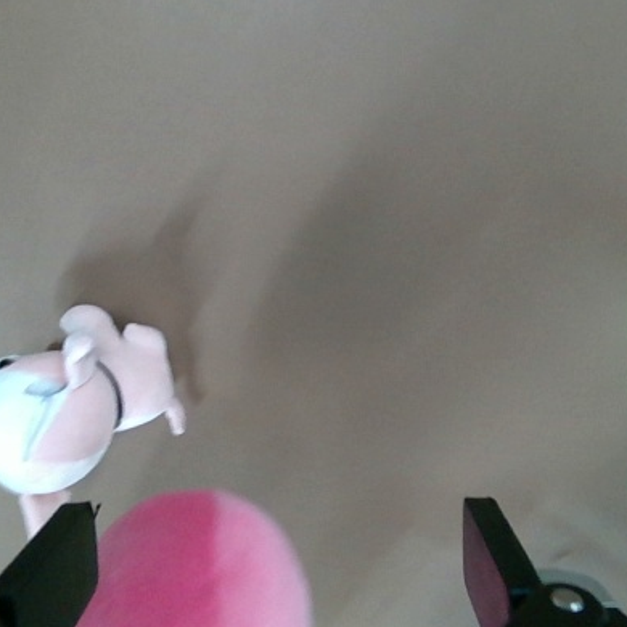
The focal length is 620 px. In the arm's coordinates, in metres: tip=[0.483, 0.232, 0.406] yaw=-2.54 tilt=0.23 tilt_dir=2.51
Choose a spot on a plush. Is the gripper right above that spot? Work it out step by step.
Plush: pixel (200, 586)
Spot straight below the gripper: (268, 200)
Error right in the image ≈ -0.039 m
Error up in the image ≈ -0.122 m
Image right, in the arm's axes = (cos(yaw), sin(yaw)) = (cos(-2.54), sin(-2.54)) = (-0.824, -0.566)
Image up, in the arm's axes = (-sin(yaw), cos(yaw)) = (0.566, -0.824)
Move = error right * image right + error up * image up = -0.039 * (-0.824, -0.566) + (-0.122) * (0.566, -0.824) = (-0.037, 0.123) m
Goal = tip + move = (0.483, 0.232) + (-0.037, 0.123) = (0.446, 0.355) m
Length of the move = sqrt((-0.037)^2 + 0.123^2) = 0.128 m
Lined up (within 0.02 m)? 0.128 >= 0.02, so no
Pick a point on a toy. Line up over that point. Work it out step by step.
Toy: pixel (39, 417)
Spot straight below the gripper: (268, 200)
Error right in the image ≈ -0.160 m
Error up in the image ≈ -0.112 m
Image right, in the arm's axes = (cos(yaw), sin(yaw)) = (cos(-2.54), sin(-2.54)) = (-0.824, -0.566)
Image up, in the arm's axes = (-sin(yaw), cos(yaw)) = (0.566, -0.824)
Move = error right * image right + error up * image up = -0.160 * (-0.824, -0.566) + (-0.112) * (0.566, -0.824) = (0.068, 0.183) m
Goal = tip + move = (0.483, 0.232) + (0.068, 0.183) = (0.551, 0.415) m
Length of the move = sqrt(0.068^2 + 0.183^2) = 0.195 m
Lined up to begin with (within 0.02 m)? 0.195 >= 0.02, so no
